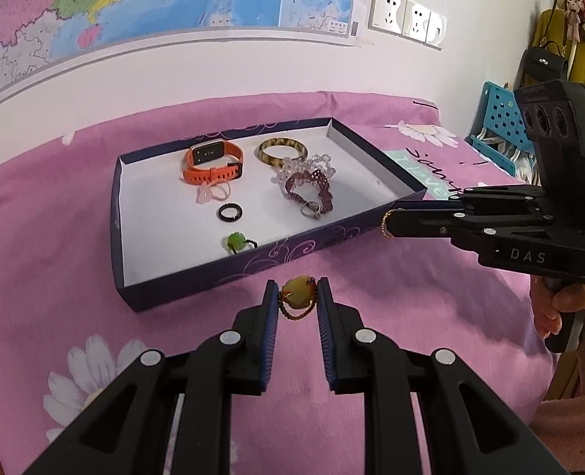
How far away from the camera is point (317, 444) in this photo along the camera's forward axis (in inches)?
4.69

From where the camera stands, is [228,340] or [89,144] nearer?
[228,340]

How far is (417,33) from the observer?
0.385 m

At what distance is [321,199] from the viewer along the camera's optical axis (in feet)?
0.870

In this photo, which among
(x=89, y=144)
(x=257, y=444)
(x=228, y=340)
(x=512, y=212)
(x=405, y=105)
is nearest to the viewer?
(x=228, y=340)

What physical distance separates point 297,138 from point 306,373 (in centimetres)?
29.8

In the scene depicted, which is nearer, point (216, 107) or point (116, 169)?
point (116, 169)

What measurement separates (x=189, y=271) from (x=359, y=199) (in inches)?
7.62

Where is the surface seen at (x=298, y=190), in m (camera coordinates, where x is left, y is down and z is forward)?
(-0.006, -0.049, 0.274)

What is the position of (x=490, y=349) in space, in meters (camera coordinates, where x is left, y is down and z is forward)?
(-0.166, 0.099, 0.161)

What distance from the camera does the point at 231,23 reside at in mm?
271

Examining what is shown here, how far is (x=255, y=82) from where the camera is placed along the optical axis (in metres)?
0.357

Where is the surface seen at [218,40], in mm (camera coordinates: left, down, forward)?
(106, -275, 283)

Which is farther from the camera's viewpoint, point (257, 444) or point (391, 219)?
point (391, 219)

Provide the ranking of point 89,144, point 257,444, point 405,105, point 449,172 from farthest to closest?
1. point 405,105
2. point 449,172
3. point 89,144
4. point 257,444

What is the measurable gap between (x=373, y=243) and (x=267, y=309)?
0.161 metres

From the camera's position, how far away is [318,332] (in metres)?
0.172

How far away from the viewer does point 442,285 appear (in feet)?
0.680

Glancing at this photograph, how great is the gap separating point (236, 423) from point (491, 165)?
57.1 cm

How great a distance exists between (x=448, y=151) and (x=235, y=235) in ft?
1.382

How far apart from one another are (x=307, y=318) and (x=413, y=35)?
1.889 feet

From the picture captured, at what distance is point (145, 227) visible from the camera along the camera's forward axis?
0.215m

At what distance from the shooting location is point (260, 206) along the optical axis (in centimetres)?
25.1
